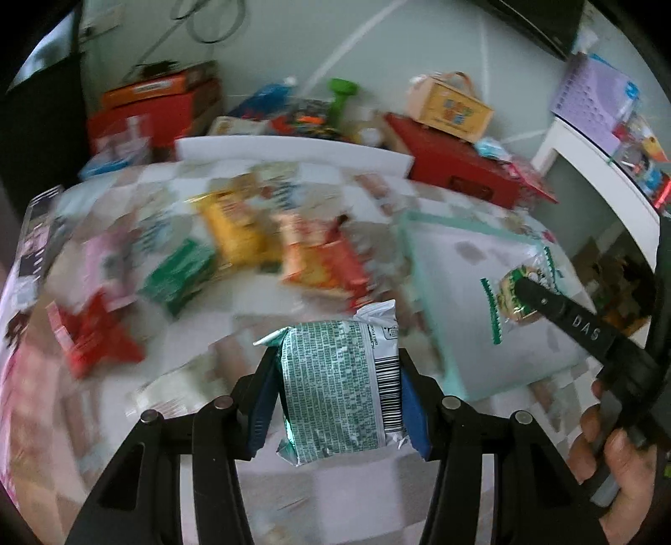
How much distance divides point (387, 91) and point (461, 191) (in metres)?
0.34

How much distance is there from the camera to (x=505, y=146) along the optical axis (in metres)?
0.64

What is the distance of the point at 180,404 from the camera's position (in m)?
0.14

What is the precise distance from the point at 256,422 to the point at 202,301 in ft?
0.57

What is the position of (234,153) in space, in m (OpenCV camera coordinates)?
(-0.160, -0.217, 0.350)

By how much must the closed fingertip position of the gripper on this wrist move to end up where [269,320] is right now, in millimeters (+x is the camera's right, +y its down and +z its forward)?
(-56, -7, 87)

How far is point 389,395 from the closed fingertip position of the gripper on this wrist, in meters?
0.04

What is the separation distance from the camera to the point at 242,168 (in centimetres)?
32.0

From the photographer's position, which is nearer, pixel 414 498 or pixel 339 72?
pixel 414 498

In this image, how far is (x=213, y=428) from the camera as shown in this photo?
0.06 metres

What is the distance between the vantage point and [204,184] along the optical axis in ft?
0.96

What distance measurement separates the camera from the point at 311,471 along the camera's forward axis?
153mm

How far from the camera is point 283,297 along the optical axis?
0.23m

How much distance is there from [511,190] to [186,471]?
78.0 centimetres

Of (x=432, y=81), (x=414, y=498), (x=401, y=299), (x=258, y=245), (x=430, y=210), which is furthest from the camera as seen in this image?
(x=432, y=81)

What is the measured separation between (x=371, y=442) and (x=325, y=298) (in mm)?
162

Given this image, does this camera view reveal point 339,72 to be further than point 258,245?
Yes

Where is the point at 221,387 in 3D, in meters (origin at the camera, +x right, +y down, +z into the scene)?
(-0.086, 0.076, 0.174)

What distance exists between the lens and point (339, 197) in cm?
32.9

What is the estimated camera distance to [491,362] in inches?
9.13

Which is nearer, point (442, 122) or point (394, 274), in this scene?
point (394, 274)

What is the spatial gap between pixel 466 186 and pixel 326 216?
0.39 meters

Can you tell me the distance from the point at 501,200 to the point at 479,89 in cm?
35.7

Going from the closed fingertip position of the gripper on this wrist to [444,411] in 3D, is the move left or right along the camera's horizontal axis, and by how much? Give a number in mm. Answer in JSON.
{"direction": "right", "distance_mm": 34}

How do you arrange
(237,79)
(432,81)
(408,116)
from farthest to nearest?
(408,116), (237,79), (432,81)

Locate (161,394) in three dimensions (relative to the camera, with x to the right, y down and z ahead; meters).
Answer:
(-0.125, 0.076, 0.144)

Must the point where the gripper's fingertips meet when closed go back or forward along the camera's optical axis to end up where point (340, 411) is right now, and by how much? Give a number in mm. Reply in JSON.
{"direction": "back", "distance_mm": 39}
